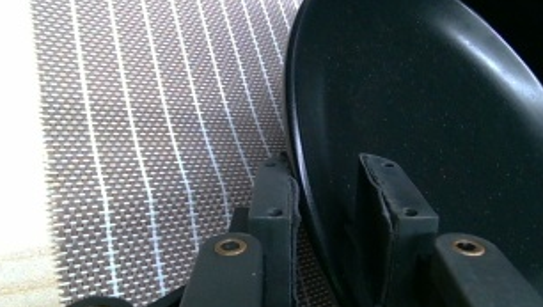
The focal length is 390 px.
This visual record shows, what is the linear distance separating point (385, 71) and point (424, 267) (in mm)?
137

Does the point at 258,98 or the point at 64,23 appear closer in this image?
the point at 64,23

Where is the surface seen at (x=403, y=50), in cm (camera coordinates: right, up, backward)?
(7.1, 5.5, -20.4)

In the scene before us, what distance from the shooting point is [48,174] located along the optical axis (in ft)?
0.364

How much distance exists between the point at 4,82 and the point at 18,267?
0.175ft

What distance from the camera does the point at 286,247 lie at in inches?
3.04

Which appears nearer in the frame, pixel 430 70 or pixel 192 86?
pixel 192 86

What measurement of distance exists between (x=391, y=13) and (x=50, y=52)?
160mm

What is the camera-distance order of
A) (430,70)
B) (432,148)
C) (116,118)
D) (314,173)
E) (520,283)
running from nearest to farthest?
(520,283) < (314,173) < (116,118) < (432,148) < (430,70)

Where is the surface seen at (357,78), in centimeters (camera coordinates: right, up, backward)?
(4.0, 3.4, -17.7)

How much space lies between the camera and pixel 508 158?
20.7 centimetres

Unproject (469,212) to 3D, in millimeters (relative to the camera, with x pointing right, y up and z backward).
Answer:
(97, -29, -181)

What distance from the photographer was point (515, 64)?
0.228 metres

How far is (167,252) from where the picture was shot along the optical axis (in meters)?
0.119

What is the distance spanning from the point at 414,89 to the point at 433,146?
32mm

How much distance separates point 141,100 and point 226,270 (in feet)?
0.296

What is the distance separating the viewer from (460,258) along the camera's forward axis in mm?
65

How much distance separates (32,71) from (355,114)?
118 mm

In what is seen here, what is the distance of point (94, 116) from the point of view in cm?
12.6

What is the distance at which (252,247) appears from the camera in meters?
0.072

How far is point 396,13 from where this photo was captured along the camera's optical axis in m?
0.206

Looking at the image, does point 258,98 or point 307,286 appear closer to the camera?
point 307,286

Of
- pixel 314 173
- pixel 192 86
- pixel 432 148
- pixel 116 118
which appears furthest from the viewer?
pixel 432 148
